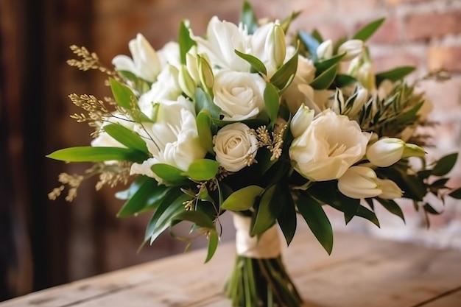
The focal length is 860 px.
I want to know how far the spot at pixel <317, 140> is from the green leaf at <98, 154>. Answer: The distance of the spot at pixel <317, 140> from the green leaf at <98, 154> is about 205 mm.
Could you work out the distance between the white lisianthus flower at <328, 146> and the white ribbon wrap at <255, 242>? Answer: The distance separating the white lisianthus flower at <328, 146> and the white ribbon wrap at <255, 242> is roughly 181 mm.
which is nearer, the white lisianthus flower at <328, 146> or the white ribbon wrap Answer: Between the white lisianthus flower at <328, 146> and the white ribbon wrap, the one that comes first in depth is the white lisianthus flower.
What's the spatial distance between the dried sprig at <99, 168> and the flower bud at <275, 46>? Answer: The distance of the dried sprig at <99, 168> from the flower bud at <275, 46> is about 225 mm.
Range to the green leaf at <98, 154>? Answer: Judging by eye, the green leaf at <98, 154> is 786 mm from the camera.
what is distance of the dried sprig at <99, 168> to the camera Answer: The dried sprig at <99, 168> is at a depth of 858 mm.
